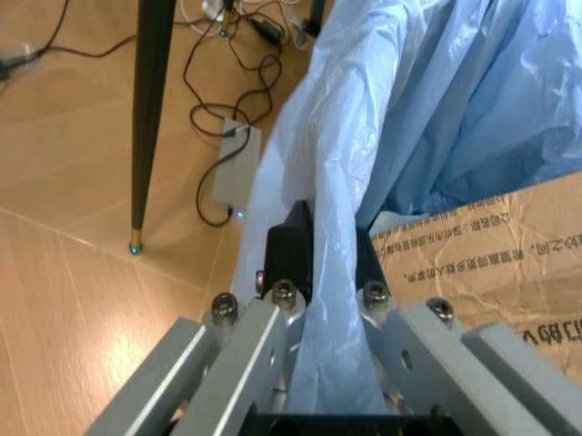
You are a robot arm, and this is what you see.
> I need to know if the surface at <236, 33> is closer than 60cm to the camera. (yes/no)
no
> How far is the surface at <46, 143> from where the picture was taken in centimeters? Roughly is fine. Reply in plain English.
82cm from the camera.
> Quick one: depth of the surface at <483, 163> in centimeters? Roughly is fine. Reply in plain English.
About 20cm from the camera.
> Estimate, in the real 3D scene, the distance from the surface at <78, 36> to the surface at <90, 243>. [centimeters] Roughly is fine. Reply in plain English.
Roughly 58cm.
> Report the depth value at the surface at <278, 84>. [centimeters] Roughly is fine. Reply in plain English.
Somewhere near 121cm.
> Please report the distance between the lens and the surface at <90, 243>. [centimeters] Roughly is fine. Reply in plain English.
Its depth is about 77cm.
